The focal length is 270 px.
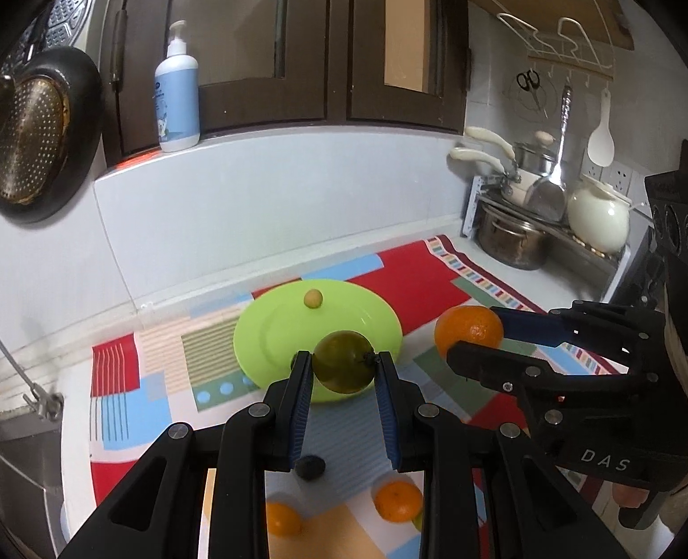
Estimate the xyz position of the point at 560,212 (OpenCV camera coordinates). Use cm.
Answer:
(45.6, -14.6, 43.2)

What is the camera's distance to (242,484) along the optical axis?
1.82 inches

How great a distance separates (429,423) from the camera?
0.069m

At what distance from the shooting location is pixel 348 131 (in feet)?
1.265

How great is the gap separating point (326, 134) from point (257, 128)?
0.108 meters

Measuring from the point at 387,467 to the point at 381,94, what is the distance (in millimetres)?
579

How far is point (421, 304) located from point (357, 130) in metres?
0.301

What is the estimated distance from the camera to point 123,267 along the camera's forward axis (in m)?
0.289

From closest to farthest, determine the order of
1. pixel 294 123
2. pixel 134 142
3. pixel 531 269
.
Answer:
pixel 134 142, pixel 294 123, pixel 531 269

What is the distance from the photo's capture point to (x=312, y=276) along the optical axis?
17.82 inches

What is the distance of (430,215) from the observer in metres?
0.581

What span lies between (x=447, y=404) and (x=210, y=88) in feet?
1.727

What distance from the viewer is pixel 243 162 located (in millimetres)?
324

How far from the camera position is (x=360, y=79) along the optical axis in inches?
15.62

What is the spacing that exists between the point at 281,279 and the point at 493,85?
66.7 centimetres

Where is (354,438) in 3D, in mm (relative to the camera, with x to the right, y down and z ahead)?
(10, 160, 243)

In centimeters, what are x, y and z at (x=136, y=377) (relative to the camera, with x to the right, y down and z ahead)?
(-28.2, 13.0, 27.3)

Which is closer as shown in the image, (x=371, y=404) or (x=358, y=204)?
(x=371, y=404)

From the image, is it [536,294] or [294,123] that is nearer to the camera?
[294,123]

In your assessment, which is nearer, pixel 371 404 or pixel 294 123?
pixel 371 404

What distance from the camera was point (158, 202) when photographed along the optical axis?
0.929 feet

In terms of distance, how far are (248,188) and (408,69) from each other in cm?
42.3

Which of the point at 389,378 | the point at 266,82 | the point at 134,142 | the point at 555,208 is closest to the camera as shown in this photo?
the point at 389,378
